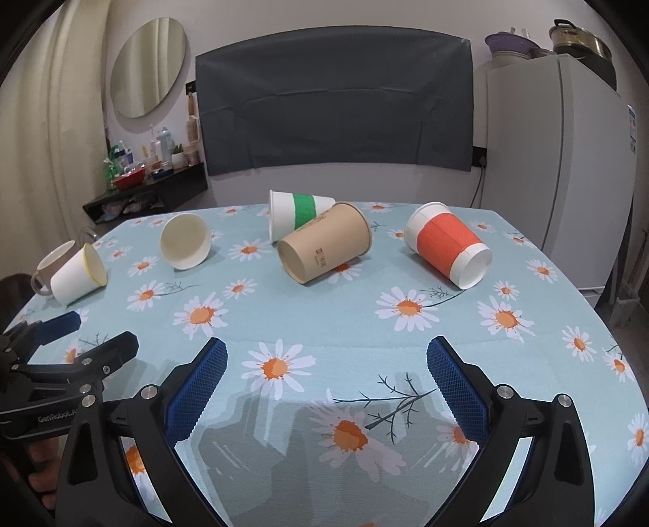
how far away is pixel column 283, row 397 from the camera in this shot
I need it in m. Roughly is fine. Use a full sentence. From the lens, pixel column 283, row 397 is about 0.15 metres away.
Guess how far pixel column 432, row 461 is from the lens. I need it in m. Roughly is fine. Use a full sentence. The distance between the lens and pixel column 432, row 461 is 0.10 metres.
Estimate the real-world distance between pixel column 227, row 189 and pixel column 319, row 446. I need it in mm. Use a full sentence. Pixel column 227, row 189 and pixel column 319, row 446 are 1118 millimetres apart.
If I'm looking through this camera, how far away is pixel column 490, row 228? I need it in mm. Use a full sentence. Pixel column 490, row 228 appears at a camera distance of 379 millimetres.
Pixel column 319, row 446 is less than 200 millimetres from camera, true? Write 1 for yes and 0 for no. 1
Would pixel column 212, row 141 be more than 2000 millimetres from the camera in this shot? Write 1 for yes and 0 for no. 0
